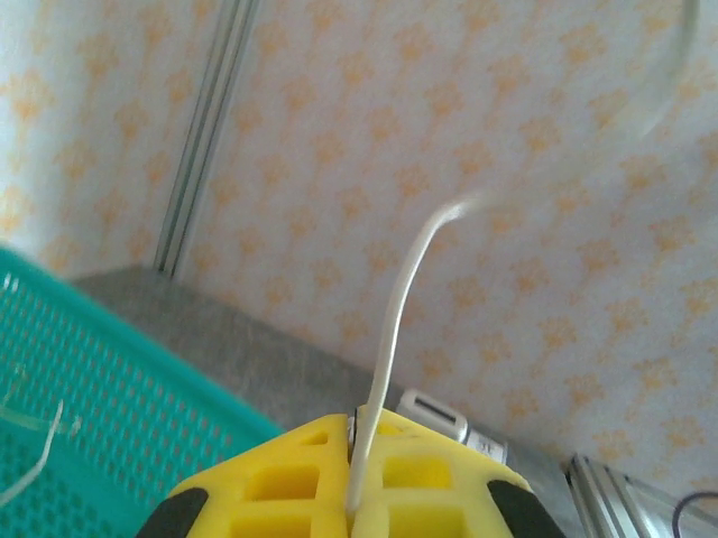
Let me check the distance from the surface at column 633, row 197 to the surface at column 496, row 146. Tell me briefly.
Somewhere around 19.6 centimeters.

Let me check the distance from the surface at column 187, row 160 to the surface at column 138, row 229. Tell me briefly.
Somewhere around 13.4 centimeters.

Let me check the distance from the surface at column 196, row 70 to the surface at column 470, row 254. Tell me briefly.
Somewhere around 49.5 centimeters.

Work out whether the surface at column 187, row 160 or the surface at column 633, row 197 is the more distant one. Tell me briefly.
That's the surface at column 187, row 160.

